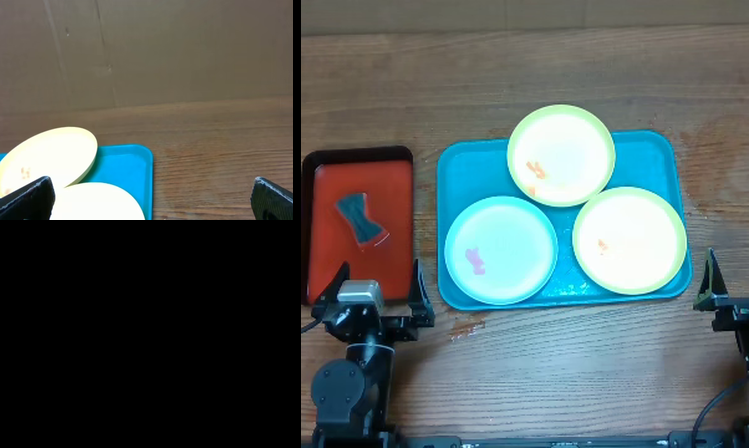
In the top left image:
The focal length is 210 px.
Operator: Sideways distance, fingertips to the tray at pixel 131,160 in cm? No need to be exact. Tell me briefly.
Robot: 4 cm to the left, more or less.
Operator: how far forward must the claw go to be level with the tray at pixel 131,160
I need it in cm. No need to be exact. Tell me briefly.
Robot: Around 25 cm to go.
